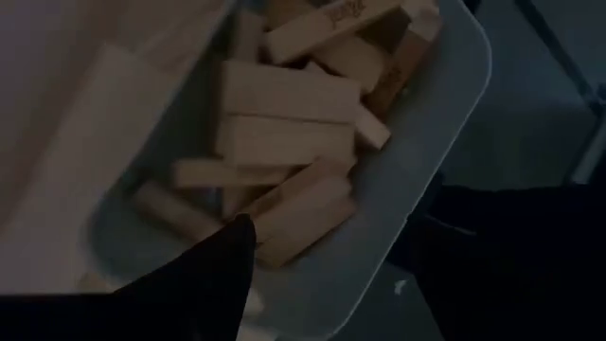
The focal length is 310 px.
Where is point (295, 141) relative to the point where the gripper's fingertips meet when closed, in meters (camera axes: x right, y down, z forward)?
(-0.015, -0.036, 0.056)

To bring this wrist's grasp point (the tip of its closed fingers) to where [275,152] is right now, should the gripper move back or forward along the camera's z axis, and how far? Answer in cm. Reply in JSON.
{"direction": "forward", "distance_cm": 5.2}

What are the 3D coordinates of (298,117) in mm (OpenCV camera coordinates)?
(-3, -29, 163)

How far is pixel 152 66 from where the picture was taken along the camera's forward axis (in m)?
0.181

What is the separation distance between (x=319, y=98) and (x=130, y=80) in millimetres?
112

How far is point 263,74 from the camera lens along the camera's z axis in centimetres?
14.9

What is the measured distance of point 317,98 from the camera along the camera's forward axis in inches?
6.47

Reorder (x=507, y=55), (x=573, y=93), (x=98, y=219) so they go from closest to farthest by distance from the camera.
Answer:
(x=98, y=219) < (x=507, y=55) < (x=573, y=93)

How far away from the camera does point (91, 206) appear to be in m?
0.184

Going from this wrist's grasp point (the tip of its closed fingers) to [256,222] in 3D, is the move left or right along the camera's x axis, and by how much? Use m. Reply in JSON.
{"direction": "left", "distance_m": 0.039}

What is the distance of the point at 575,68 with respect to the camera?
1.521 m

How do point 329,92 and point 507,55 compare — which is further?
point 507,55

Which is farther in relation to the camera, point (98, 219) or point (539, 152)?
point (539, 152)

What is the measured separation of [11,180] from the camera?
0.550 ft

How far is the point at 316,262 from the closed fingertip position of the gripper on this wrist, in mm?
107

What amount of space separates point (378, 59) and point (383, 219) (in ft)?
0.311

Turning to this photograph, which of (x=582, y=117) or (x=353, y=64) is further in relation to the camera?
(x=582, y=117)

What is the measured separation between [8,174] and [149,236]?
8.8 cm

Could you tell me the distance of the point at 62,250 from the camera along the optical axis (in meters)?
0.184

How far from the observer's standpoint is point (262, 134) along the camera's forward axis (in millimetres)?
156

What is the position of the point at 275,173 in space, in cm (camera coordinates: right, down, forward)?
(-1.7, 0.0, 17.6)

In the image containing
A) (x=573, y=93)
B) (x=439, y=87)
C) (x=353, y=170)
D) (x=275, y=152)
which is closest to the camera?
(x=275, y=152)

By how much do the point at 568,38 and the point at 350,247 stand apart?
1.893 m

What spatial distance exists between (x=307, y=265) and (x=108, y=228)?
0.124m

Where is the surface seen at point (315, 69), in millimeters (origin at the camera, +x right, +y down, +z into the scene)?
(6, -54, 160)

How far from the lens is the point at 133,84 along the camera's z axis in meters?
0.179

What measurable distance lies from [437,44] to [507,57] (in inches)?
58.52
